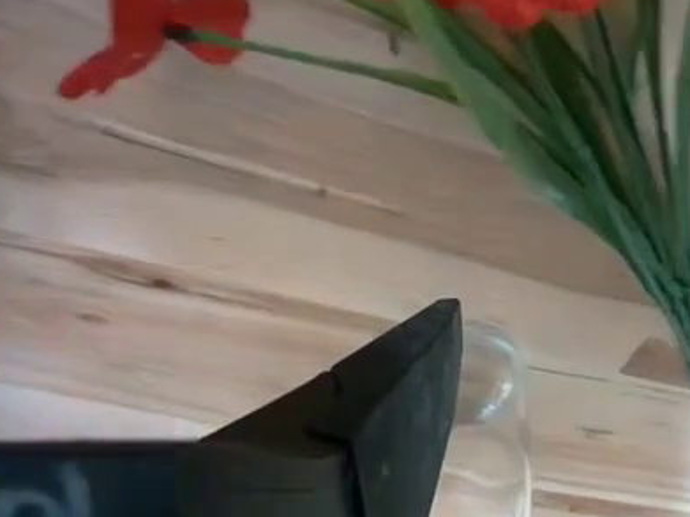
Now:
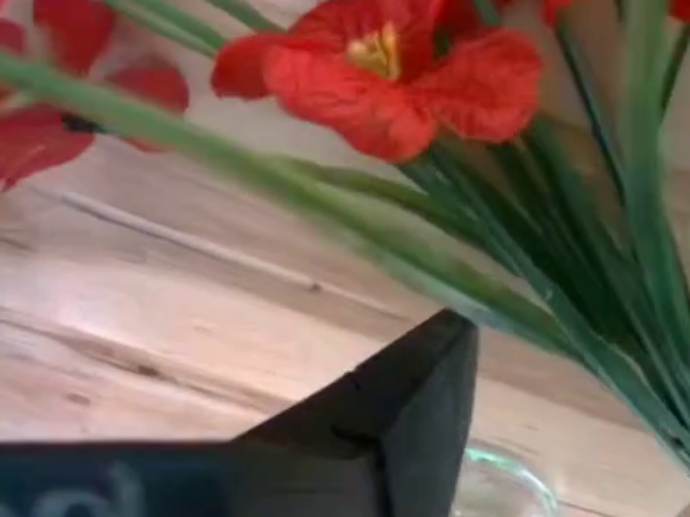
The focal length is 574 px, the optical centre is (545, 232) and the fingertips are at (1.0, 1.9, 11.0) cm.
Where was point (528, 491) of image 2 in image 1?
[503, 357]
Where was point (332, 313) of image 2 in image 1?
[336, 214]
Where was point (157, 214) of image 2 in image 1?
[180, 134]
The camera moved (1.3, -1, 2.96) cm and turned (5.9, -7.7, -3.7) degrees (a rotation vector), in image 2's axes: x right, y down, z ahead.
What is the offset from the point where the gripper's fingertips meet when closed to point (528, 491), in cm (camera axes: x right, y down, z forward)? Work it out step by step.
Same point in image 1: (503, 357)
Lens distortion: small
Without the rotation = (503, 357) rotated by (-5.9, 7.7, 3.7) degrees = (570, 420)
Parallax in y = 420 - 491 = -71 px
Pixels from centre = 420 - 232 = 188 px
Depth = (focal length * move down - pixels from centre * move ahead) / parallax = (574 * (-1) - 188 * 2.96) / (-71) = (-574 - 556.48) / (-71) = -1130.48 / (-71) = 15.9 cm
Right of the camera = (x - centre x) * depth / focal length = (528 - 545) * 15.9 / 574 = -0.5 cm
Down from the camera = (y - centre y) * depth / focal length = (491 - 232) * 15.9 / 574 = 7.2 cm
Offset = (right, down, depth) - fingertips = (-0.5, 7.2, 15.9) - (1.0, 1.9, 11.0) = (-1.5, 5.3, 4.9) cm
Between the fingers? no
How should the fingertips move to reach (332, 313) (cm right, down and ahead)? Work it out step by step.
Same point in image 1: (336, 214)
Lens distortion: small
Without the rotation = (336, 214) rotated by (-5.9, 7.7, 3.7) degrees = (419, 262)
Parallax in x = 419 - 332 = 87 px
Pixels from centre = 419 - 545 = -126 px
Depth = (focal length * move right - pixels from centre * move ahead) / parallax = (574 * 1.3 - (-126) * 2.96) / 87 = (746.2 - (-372.96)) / 87 = 1119.16 / 87 = 12.9 cm
Right of the camera = (x - centre x) * depth / focal length = (332 - 545) * 12.9 / 574 = -4.8 cm
Down from the camera = (y - centre y) * depth / focal length = (313 - 232) * 12.9 / 574 = 1.8 cm
Offset = (right, down, depth) - fingertips = (-4.8, 1.8, 12.9) - (1.0, 1.9, 11.0) = (-5.8, -0.1, 1.9) cm
Between the fingers? no
